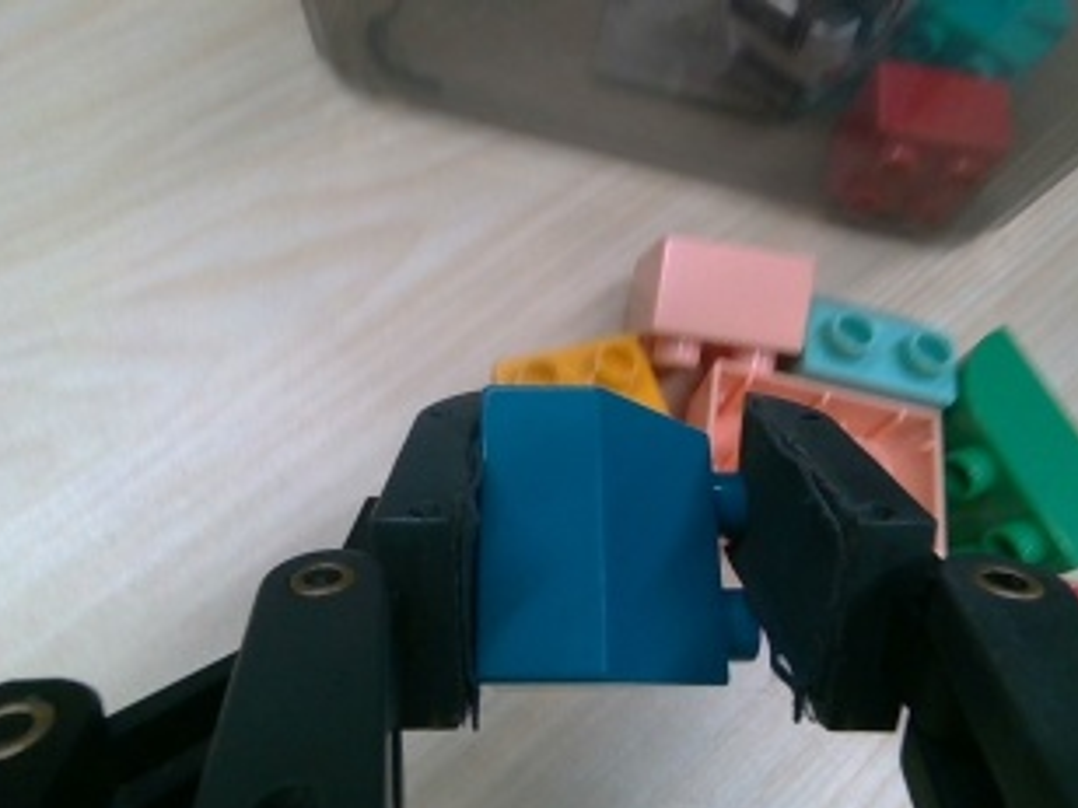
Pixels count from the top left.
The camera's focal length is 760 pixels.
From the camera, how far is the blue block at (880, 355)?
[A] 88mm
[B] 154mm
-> B
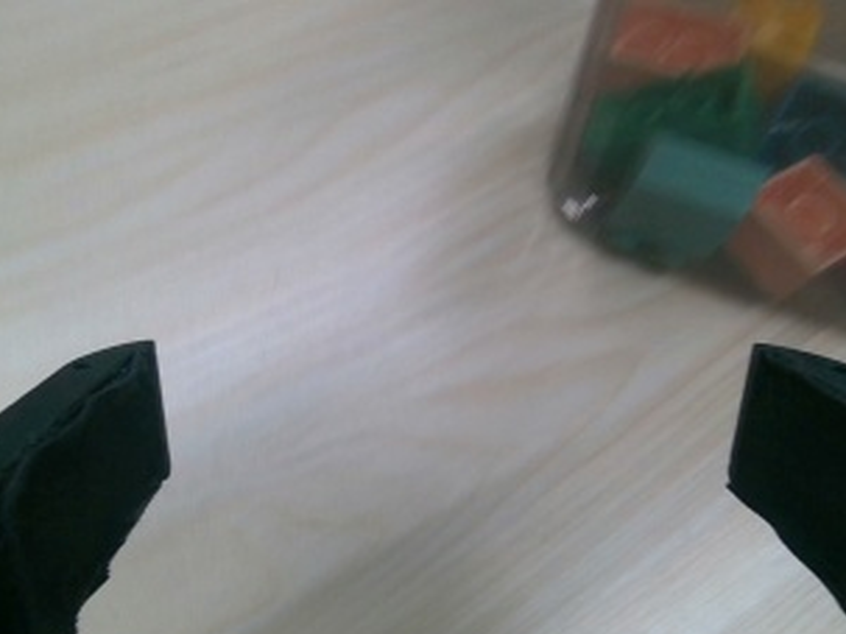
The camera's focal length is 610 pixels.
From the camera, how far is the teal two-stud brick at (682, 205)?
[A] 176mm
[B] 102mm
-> A
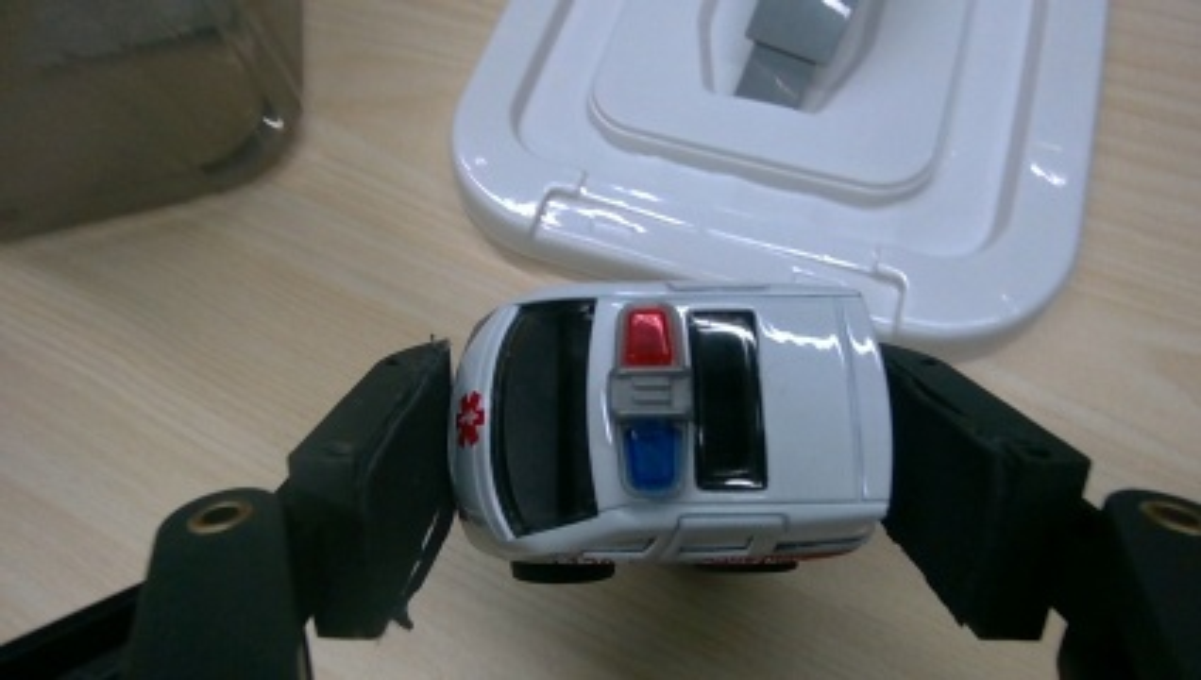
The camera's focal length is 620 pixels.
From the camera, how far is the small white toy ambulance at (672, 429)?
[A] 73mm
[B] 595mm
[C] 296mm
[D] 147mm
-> A
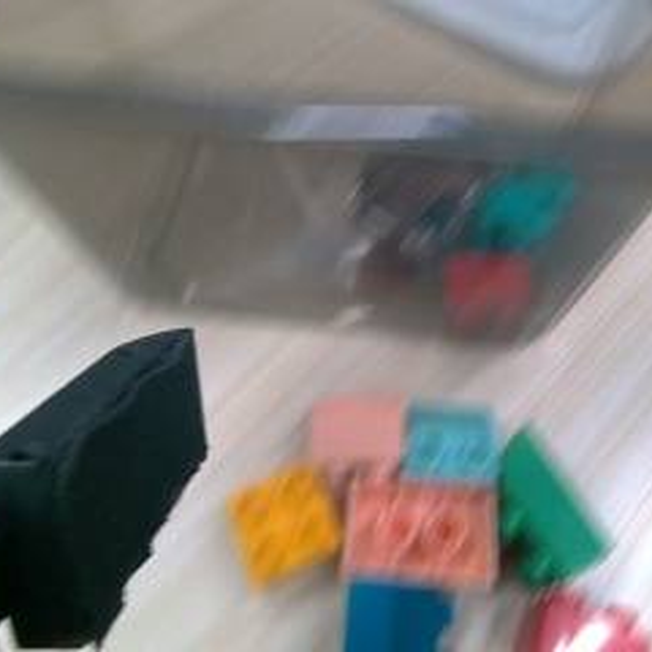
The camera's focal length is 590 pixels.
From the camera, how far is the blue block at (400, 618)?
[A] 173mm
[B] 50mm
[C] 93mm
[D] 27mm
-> A
